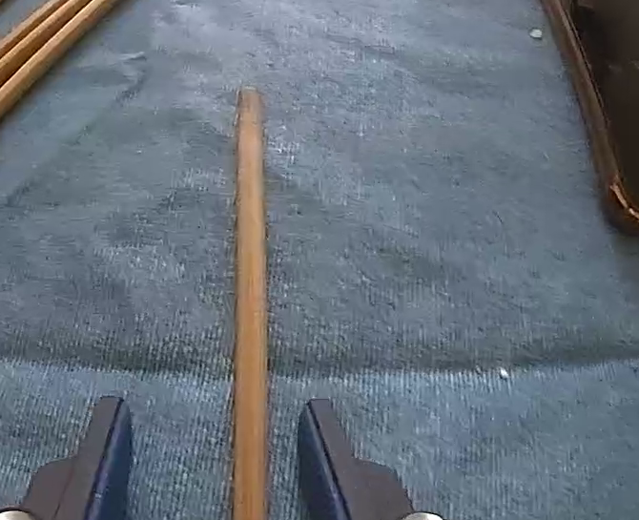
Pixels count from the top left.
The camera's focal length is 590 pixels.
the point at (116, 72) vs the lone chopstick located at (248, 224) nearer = lone chopstick located at (248, 224)
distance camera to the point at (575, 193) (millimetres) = 172
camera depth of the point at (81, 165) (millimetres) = 167
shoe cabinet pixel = not in frame
